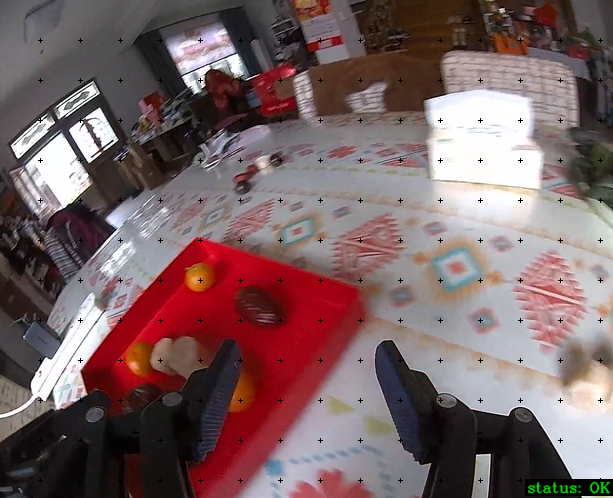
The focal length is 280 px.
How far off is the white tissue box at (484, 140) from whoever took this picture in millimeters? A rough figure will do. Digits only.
250

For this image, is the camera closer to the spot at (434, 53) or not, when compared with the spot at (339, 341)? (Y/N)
N

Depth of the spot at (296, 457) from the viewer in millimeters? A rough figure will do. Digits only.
145

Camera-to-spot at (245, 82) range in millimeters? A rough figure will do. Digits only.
3157

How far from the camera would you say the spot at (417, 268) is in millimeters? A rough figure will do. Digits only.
230

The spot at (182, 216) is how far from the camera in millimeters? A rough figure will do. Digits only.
496

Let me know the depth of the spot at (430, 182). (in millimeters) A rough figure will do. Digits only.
316

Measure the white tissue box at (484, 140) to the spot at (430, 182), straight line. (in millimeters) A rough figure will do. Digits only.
90

